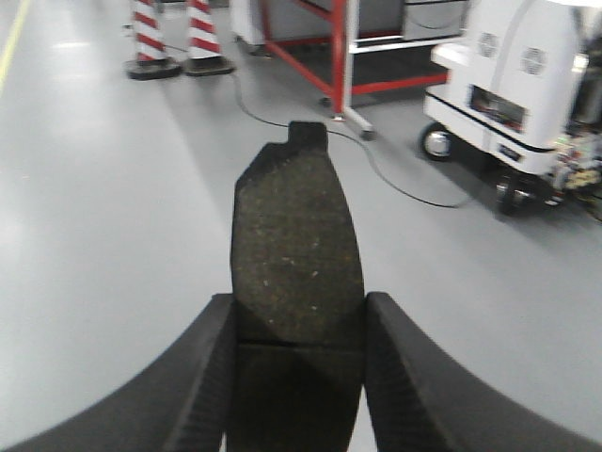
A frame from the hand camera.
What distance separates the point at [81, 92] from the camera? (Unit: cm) about 292.3 centimeters
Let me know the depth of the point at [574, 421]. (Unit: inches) about 44.0 inches
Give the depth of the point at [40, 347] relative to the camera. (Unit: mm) about 1302 millimeters
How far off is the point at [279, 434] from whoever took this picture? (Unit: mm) about 119 millimeters
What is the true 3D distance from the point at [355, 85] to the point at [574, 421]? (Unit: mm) about 2114 millimeters
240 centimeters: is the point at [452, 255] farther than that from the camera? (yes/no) no
